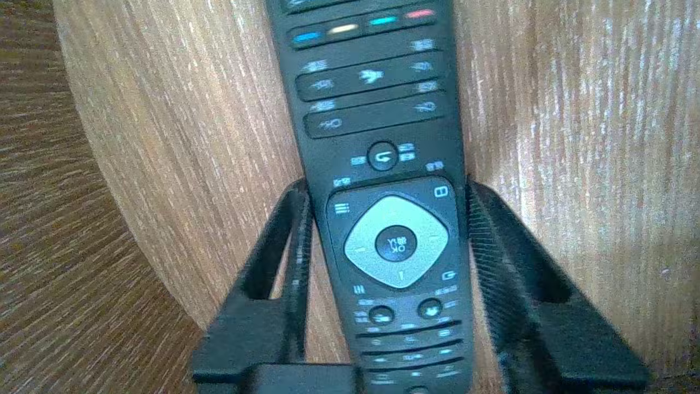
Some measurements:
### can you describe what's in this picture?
a black remote control is held between the dark jaws of a gripper over a wood-grain surface.

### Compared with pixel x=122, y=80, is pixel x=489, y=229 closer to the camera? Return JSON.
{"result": true}

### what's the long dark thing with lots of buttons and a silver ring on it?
a remote control

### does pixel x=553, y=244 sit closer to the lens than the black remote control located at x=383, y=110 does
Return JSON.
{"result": false}

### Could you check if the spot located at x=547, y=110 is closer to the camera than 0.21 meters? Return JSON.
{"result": true}

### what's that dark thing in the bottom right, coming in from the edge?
it's one of the gripper's fingers.

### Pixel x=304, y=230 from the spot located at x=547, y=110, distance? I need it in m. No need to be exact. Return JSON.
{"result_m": 0.08}

